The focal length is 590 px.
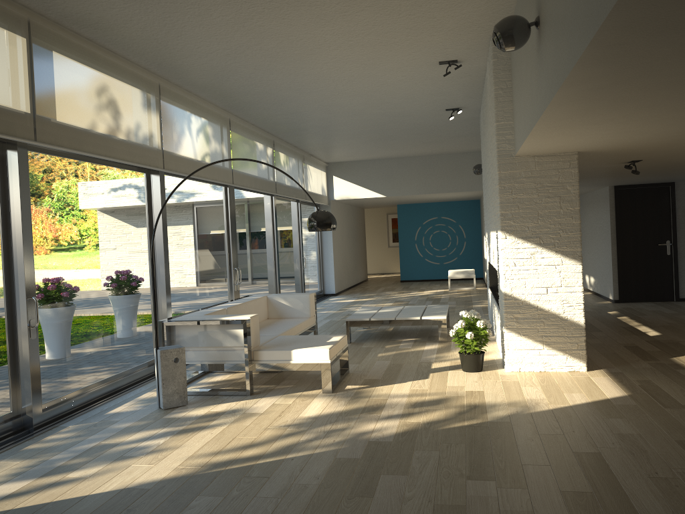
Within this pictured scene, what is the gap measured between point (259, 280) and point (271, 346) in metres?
3.89

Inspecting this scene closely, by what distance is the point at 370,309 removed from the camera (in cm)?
813

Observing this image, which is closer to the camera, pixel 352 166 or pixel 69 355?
pixel 69 355

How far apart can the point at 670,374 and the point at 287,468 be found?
3520mm

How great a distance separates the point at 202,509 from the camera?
288 cm

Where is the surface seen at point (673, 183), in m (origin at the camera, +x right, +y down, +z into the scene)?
(5.38, -1.08, 9.65)

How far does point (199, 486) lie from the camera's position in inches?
124

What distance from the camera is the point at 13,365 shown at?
431cm

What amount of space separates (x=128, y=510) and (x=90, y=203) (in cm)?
302

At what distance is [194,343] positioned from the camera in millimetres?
5184

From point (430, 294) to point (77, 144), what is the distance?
934cm

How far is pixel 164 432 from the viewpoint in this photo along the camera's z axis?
412 centimetres

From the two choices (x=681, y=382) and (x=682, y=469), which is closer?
(x=682, y=469)

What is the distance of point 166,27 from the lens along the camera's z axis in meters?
4.76

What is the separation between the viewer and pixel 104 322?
208 inches

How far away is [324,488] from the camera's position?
120 inches

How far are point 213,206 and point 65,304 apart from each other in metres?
2.92

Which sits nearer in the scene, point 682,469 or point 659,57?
point 659,57

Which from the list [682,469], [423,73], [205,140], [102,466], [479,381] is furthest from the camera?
[205,140]

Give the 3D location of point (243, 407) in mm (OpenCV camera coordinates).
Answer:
(-773, 1241, 4646)

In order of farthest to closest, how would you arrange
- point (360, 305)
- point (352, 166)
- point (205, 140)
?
point (352, 166), point (360, 305), point (205, 140)

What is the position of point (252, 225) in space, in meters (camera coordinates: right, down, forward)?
(-1.34, -0.35, 8.83)

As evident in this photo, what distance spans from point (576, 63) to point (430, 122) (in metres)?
6.97
